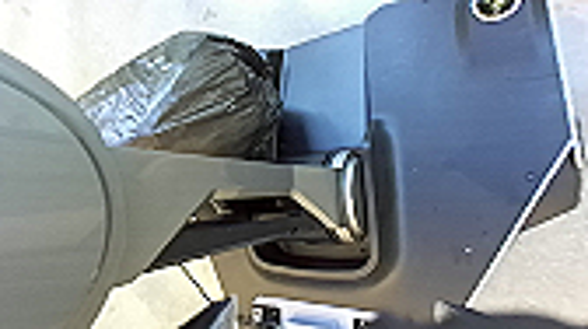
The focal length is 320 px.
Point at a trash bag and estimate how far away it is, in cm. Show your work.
Location: (187, 99)
Endpoints: (101, 83), (279, 101)
Apparent size = √((279 − 101)² + (101 − 83)²) = 179 px
Actual size ≈ 23.5 cm
Distance = focal length × actual size / apparent size = 320 × 23.5 / 179 = 42.0 cm
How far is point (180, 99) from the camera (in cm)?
38.3
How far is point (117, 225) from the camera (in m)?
0.15
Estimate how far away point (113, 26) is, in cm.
127.6
